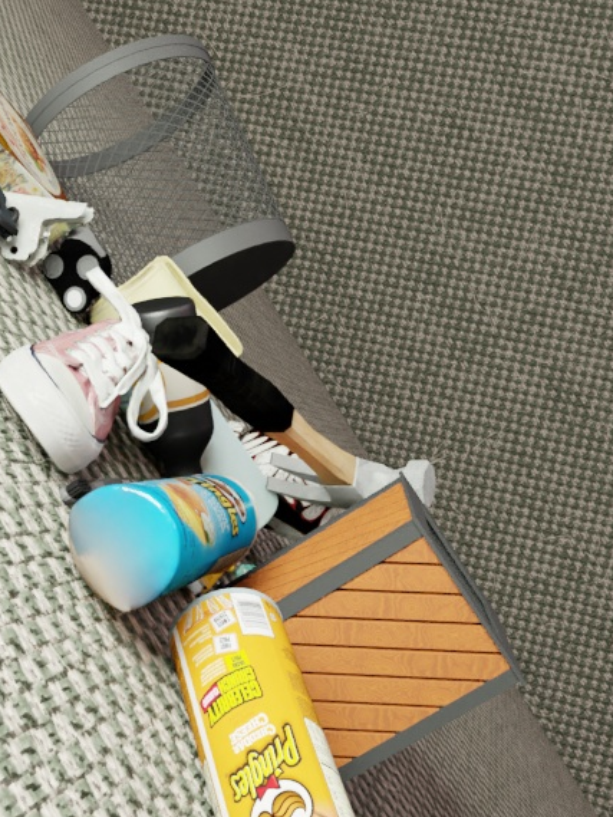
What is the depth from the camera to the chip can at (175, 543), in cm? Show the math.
Opposite edges: (67, 527), (259, 527)
Physical span across the view ≈ 12.2 cm
Apparent span = 259 - 67 = 192 px
Focal length ≈ 1320 px
Distance = focal length · physical span / apparent span = 1320 · 12.2 / 192 = 83.9 cm
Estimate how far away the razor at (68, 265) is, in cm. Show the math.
Opposite edges: (55, 242), (97, 297)
Physical span across the view ≈ 6.2 cm
Apparent span = √((97 - 55)² + (297 - 242)²) = 69 px
Distance = focal length · physical span / apparent span = 1320 · 6.2 / 69 = 118.6 cm
